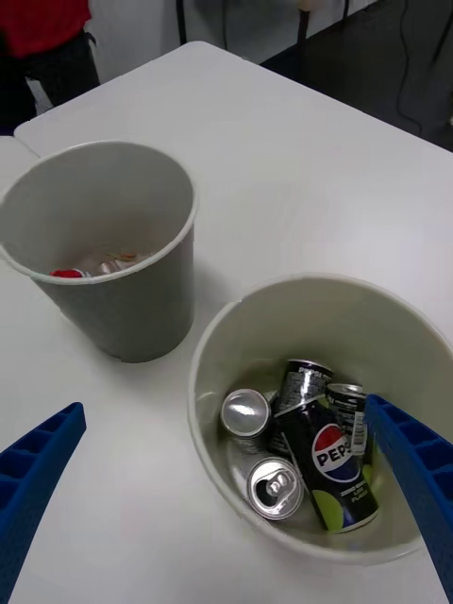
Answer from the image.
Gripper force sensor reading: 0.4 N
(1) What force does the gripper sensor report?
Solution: The gripper sensor reports a force of 0.4 N.
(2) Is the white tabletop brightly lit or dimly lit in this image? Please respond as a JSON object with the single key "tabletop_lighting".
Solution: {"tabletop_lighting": "bright"}
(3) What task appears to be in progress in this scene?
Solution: Sorting items into bins
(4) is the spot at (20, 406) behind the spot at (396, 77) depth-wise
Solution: nope
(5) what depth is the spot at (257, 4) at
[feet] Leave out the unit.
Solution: 7.5
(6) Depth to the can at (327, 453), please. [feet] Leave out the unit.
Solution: 1.0
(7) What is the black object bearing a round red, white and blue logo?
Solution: It is a Pepsi can.
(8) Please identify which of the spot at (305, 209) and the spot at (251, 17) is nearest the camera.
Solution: spot at (305, 209)
